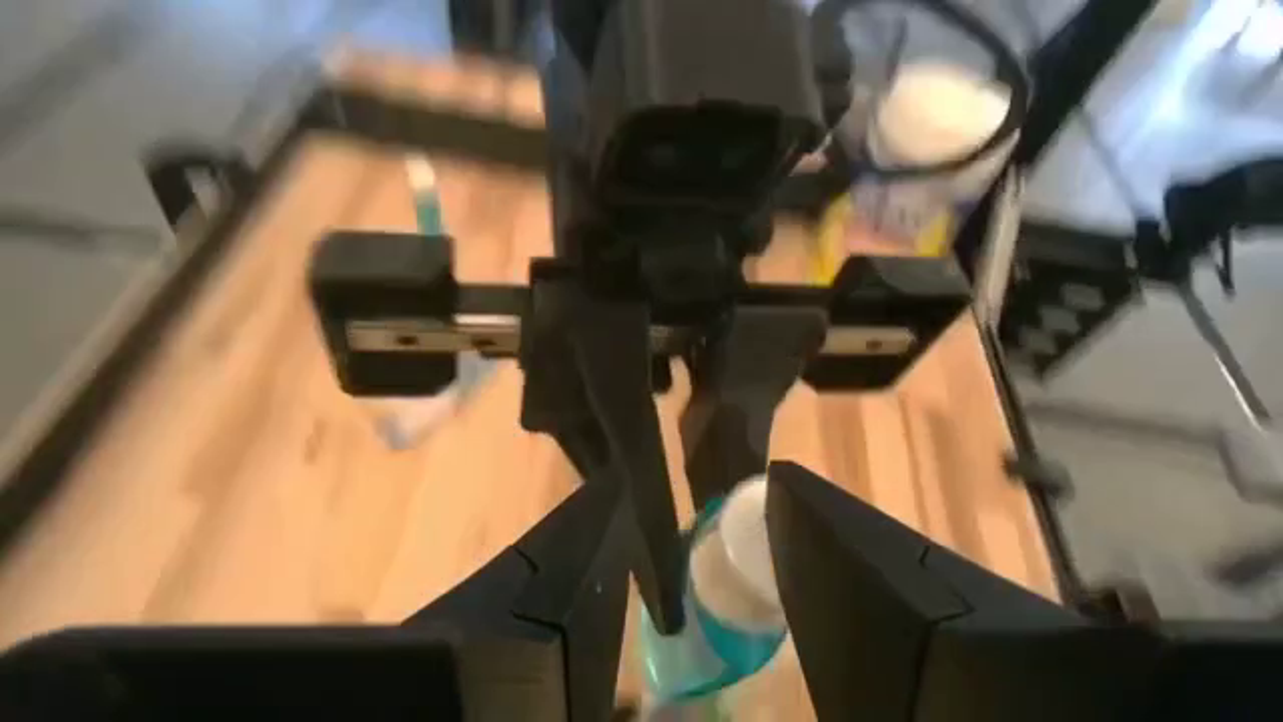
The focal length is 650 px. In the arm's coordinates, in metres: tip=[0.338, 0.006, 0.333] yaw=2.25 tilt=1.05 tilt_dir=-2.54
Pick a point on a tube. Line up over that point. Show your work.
Tube: pixel (716, 590)
Spot straight below the gripper: (665, 578)
Gap right in the image ≈ 0.004 m
Gap up in the image ≈ -0.014 m
Image right, in the arm's axes = (cos(yaw), sin(yaw)) = (cos(2.25), sin(2.25)) = (-0.628, 0.778)
Image up, in the arm's axes = (-sin(yaw), cos(yaw)) = (-0.778, -0.628)
Move = gap right × image right + gap up × image up = 0.004 × (-0.628, 0.778) + (-0.014) × (-0.778, -0.628) = (0.008, 0.012) m
Goal = tip + move = (0.338, 0.006) + (0.008, 0.012) = (0.346, 0.018) m
Distance to move = √(0.008² + 0.012²) = 0.014 m
Lined up already (within 0.02 m)? 0.014 < 0.02, so yes
